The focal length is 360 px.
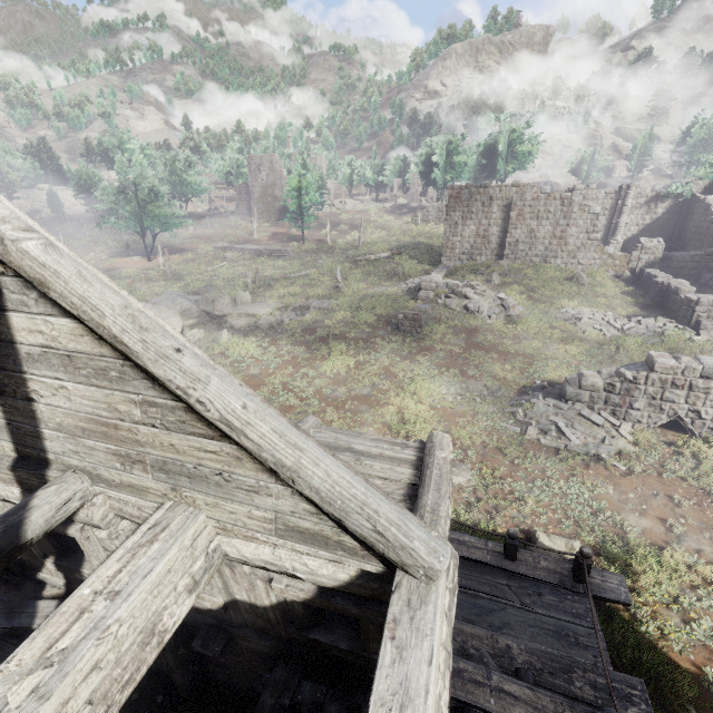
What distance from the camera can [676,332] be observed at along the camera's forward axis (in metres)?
17.5

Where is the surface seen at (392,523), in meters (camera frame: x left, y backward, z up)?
(-0.30, -2.99, -1.40)

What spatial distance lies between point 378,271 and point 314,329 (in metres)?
14.8

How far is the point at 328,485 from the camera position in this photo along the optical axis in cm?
296

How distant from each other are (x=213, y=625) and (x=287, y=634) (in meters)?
1.36

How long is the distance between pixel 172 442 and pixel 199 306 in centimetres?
2268

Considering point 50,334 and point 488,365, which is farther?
point 488,365

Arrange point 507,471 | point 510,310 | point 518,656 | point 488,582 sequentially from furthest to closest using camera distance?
point 510,310 → point 507,471 → point 488,582 → point 518,656

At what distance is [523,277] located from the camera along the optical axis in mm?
25469

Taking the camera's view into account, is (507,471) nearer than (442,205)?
Yes

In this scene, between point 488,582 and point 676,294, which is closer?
point 488,582

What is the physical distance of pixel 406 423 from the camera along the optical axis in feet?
40.6

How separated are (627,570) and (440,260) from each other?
2997cm

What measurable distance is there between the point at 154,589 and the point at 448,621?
2652 mm

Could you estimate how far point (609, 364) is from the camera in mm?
16516

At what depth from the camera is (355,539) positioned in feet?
11.2

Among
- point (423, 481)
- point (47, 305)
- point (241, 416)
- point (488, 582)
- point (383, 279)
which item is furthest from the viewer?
point (383, 279)

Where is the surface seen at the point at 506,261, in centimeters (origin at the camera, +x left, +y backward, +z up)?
(-1240, -2950, 788)

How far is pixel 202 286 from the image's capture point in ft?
109

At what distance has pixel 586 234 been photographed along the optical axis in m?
27.2

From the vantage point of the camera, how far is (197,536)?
371 cm

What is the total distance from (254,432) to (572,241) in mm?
31882

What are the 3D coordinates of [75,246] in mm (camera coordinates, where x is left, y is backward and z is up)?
(44705, -56656, 17440)
